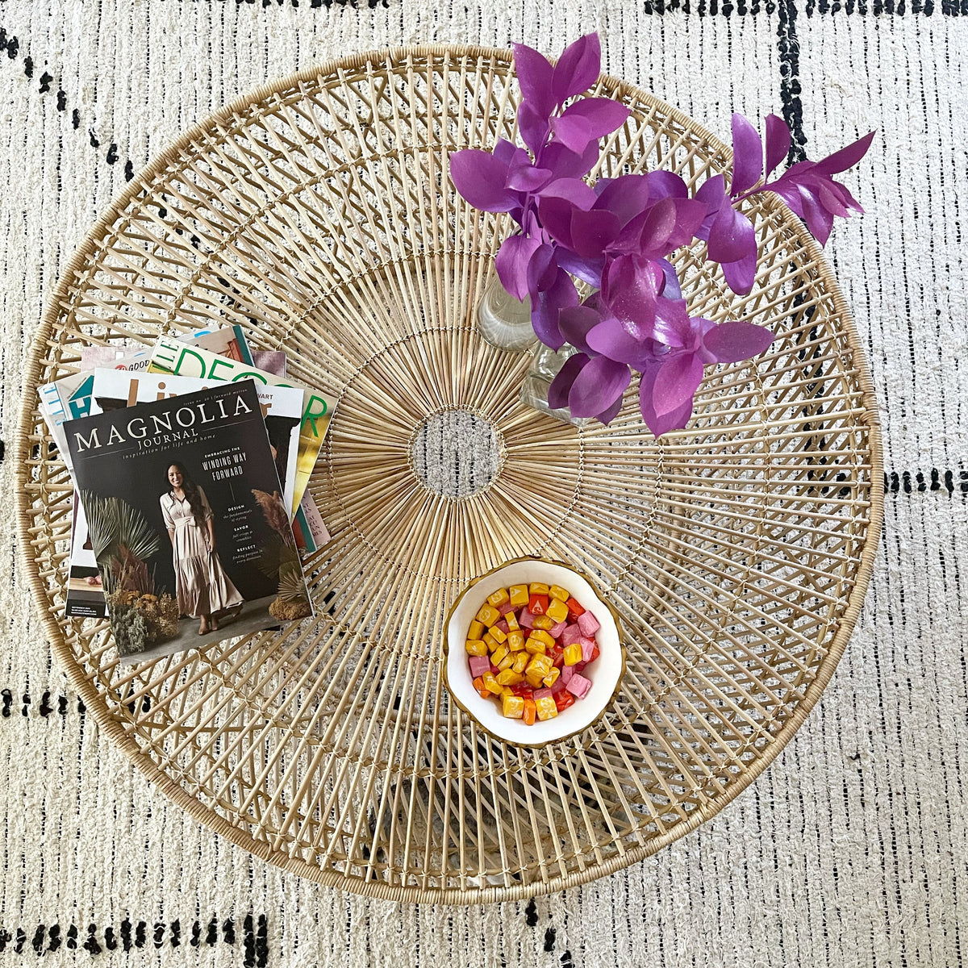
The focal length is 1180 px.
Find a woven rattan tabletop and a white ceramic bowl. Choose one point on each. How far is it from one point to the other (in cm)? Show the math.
Woven rattan tabletop: pixel (403, 547), depth: about 138.7 cm
White ceramic bowl: pixel (596, 669), depth: about 126.7 cm
Offset in the image plane: about 25.0 cm
Depth offset = 138.7 - 126.7 = 12.0 cm
Distance = sqrt(offset in the image plane^2 + depth offset^2) = sqrt(25.0^2 + 12.0^2) = 27.7 cm
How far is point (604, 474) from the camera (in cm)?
140.9
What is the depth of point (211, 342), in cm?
136.5
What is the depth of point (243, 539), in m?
1.32
